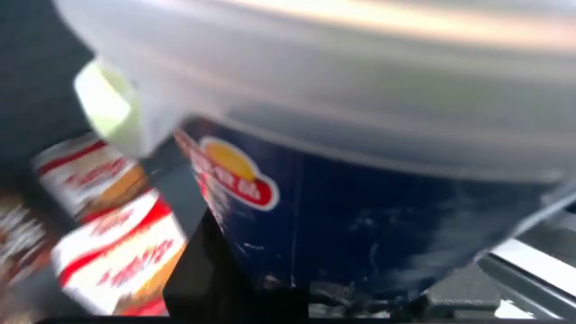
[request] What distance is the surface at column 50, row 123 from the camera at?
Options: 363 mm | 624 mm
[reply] 363 mm
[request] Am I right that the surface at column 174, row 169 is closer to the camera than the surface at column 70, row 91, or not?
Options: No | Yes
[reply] No
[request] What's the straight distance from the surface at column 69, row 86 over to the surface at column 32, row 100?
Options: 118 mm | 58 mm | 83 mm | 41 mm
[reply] 41 mm
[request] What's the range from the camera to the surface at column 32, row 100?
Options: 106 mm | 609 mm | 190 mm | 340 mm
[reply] 340 mm
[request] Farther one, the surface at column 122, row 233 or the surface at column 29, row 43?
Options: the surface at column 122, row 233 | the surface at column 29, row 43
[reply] the surface at column 29, row 43
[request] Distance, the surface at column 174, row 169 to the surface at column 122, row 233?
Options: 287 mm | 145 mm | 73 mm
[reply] 287 mm
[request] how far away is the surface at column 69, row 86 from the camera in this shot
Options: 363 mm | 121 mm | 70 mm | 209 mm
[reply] 363 mm
